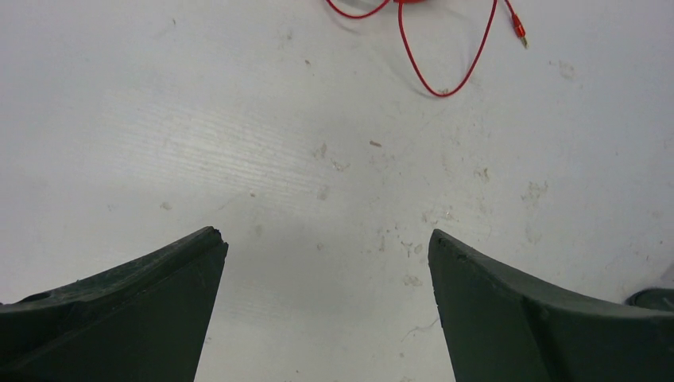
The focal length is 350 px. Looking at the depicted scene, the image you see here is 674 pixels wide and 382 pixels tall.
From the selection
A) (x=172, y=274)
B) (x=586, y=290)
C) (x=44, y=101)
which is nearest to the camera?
(x=172, y=274)

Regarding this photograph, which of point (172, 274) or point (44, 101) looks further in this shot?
point (44, 101)

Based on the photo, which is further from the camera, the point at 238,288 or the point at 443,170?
the point at 443,170

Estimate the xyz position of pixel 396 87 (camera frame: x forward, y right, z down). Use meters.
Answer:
(0.336, 0.060, -0.105)

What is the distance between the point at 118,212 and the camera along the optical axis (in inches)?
10.96

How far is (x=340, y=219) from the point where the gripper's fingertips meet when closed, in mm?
175

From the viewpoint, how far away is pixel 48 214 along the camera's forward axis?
26.6 centimetres

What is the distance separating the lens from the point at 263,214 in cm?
30.7

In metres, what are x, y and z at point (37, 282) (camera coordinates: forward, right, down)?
(0.265, -0.232, 0.068)

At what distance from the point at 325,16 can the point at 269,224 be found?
198mm

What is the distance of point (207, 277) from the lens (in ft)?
0.42

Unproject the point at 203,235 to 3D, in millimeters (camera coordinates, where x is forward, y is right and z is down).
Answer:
(130, -50, 15)

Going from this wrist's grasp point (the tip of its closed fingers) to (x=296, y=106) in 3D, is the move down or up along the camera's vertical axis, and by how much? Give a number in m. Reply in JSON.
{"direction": "up", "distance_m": 0.098}

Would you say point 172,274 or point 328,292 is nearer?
point 172,274

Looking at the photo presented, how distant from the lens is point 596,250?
40.1 cm

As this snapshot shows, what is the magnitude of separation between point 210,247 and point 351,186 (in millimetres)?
206

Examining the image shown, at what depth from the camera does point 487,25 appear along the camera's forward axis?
1.178ft

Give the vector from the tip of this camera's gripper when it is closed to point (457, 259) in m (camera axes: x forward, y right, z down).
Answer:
(-0.039, 0.045, 0.004)

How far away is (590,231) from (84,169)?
51.9 cm

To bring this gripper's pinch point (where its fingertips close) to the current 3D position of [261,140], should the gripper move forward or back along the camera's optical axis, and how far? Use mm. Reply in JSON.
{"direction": "forward", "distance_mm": 156}

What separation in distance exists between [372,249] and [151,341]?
0.26m

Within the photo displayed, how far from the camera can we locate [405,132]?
339 millimetres

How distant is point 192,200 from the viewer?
292 millimetres

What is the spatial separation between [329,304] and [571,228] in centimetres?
29.1

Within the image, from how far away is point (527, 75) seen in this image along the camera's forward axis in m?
0.37

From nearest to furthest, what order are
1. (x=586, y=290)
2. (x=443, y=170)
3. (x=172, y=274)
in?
(x=172, y=274) < (x=443, y=170) < (x=586, y=290)

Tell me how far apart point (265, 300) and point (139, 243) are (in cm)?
11.7
